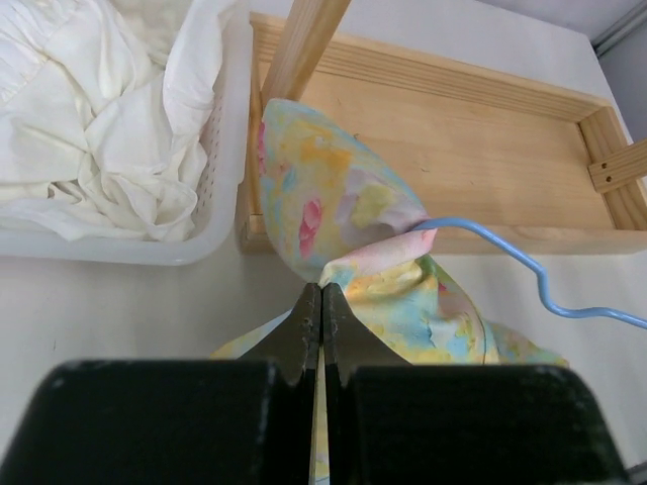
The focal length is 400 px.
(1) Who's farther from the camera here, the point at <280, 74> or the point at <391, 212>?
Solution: The point at <280, 74>
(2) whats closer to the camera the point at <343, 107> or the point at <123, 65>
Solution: The point at <123, 65>
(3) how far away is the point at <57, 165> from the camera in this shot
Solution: 24.3 centimetres
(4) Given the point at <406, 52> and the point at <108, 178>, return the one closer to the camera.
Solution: The point at <108, 178>
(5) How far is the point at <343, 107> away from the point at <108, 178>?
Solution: 28.3 centimetres
